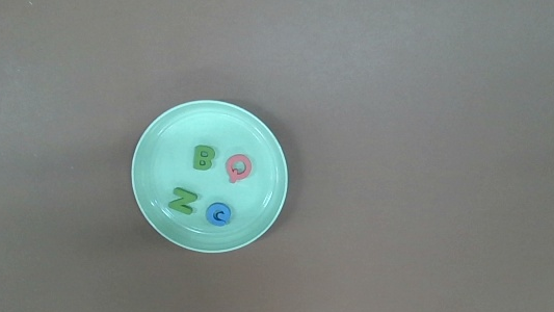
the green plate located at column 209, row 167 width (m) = 0.197
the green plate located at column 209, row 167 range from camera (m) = 0.528
